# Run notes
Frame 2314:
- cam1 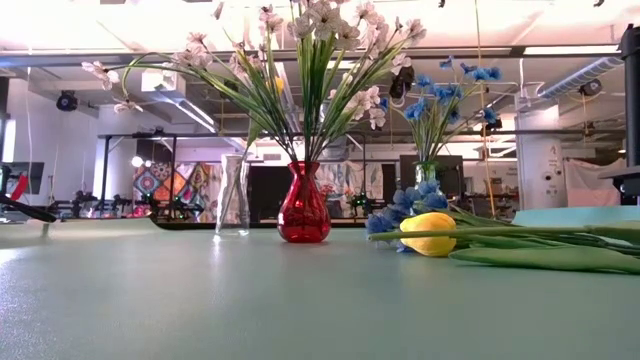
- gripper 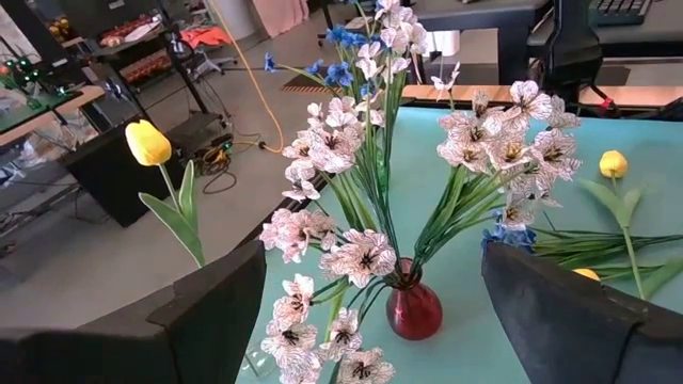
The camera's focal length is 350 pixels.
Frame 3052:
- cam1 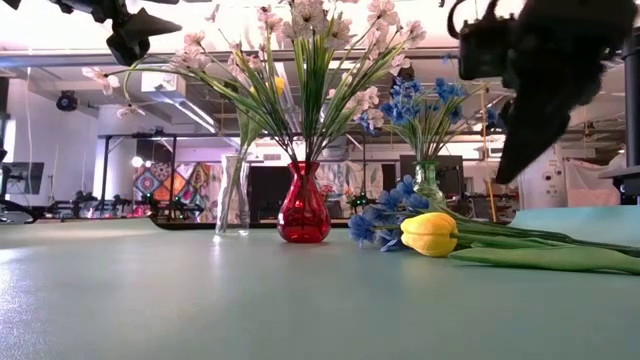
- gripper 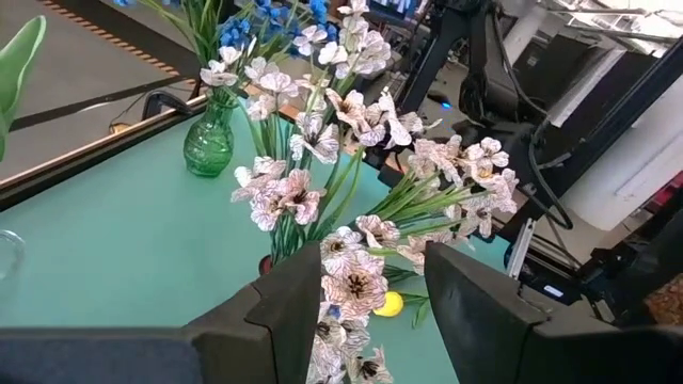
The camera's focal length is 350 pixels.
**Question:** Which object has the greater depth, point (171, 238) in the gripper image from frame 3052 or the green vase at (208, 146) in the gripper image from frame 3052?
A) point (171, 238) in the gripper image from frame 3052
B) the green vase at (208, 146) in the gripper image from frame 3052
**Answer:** B)

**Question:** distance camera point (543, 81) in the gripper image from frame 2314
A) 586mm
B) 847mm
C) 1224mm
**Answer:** A)

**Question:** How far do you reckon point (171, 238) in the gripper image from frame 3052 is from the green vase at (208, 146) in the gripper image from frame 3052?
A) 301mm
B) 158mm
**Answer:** B)

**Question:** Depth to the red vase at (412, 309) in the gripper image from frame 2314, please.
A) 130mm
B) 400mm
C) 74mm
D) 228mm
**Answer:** B)

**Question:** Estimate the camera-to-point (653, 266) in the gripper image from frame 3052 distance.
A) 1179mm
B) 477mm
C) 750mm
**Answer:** C)

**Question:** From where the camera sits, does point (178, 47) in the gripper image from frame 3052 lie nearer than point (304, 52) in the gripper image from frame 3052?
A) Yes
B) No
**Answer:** B)

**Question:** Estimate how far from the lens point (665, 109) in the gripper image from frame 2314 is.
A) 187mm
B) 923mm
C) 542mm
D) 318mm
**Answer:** C)

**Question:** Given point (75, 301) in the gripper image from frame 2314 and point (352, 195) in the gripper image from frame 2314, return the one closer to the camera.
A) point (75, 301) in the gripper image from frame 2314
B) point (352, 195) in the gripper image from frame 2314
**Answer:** B)

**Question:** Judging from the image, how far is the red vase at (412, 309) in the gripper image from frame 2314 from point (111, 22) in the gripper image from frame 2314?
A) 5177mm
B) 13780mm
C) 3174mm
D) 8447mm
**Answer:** C)

